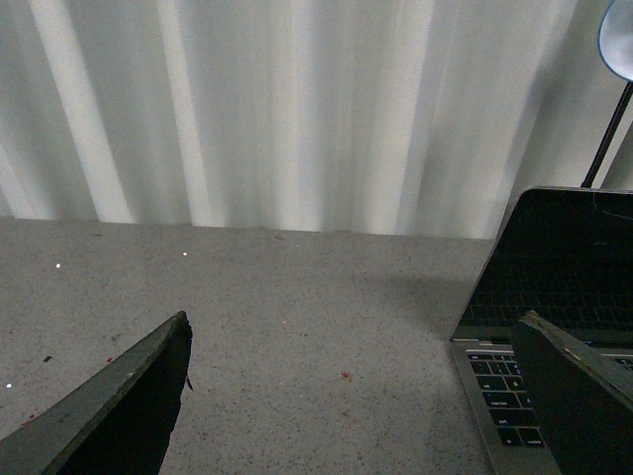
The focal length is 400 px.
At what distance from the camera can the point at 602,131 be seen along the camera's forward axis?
1.788 feet

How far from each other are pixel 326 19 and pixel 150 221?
0.412m

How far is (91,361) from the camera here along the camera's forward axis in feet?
1.295

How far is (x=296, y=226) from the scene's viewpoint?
632 mm

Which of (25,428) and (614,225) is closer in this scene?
(25,428)

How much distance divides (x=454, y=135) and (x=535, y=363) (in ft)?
1.814

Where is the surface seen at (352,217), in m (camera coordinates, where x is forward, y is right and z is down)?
(0.645, 0.060, -0.043)

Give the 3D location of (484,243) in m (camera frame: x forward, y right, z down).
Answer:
(0.635, 0.271, 0.000)

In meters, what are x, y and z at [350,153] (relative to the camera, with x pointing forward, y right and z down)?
(0.590, 0.052, -0.134)

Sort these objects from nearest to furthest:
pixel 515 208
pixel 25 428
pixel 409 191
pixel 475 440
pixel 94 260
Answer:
1. pixel 25 428
2. pixel 515 208
3. pixel 475 440
4. pixel 94 260
5. pixel 409 191

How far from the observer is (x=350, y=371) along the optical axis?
401 millimetres

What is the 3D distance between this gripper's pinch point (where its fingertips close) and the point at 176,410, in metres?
0.046

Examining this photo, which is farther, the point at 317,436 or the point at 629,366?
the point at 629,366

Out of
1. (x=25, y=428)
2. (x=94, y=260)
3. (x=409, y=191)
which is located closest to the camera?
(x=25, y=428)

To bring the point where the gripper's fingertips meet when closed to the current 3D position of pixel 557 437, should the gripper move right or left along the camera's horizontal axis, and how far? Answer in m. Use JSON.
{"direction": "right", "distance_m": 0.043}

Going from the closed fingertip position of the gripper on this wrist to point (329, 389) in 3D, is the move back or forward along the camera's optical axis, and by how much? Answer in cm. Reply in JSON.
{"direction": "forward", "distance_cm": 28.0}

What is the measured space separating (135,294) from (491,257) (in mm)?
405

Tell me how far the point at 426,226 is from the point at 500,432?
0.370 metres

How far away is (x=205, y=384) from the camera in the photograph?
37.9cm

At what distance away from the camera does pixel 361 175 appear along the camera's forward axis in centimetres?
60.3

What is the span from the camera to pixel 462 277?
553 mm

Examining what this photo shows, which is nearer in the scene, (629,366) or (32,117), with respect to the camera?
(629,366)

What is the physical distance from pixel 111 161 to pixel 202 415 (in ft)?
1.347

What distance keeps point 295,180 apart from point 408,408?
34.9 centimetres

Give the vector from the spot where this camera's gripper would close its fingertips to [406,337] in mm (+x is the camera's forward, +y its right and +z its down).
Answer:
(345, 94, 85)

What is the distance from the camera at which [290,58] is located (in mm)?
497

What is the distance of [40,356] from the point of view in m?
0.397
